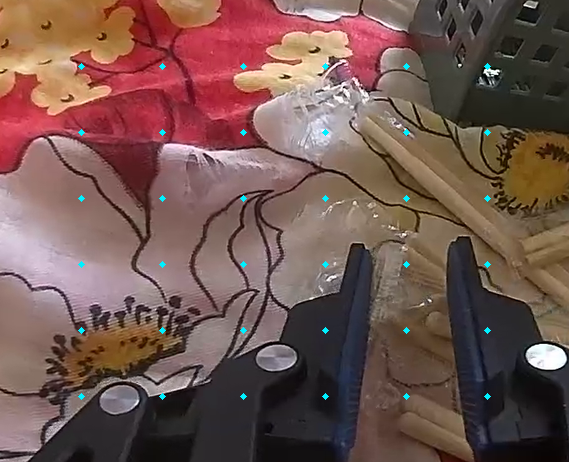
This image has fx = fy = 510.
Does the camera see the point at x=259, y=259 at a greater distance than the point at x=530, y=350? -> yes
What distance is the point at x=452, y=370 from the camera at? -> roughly 12.5 centimeters
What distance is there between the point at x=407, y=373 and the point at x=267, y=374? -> roughly 5.9 centimeters
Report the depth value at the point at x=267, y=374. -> roughly 7.7 centimeters
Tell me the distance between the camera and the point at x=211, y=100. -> roughly 15.1 centimeters
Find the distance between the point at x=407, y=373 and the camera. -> roughly 12.4 centimeters
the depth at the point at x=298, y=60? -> roughly 17.2 centimeters
